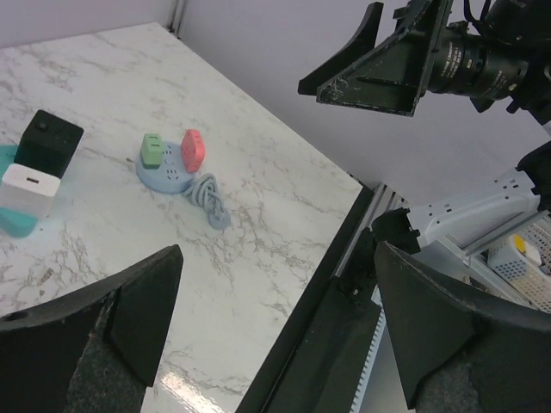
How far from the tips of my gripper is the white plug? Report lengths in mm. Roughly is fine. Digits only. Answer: 387
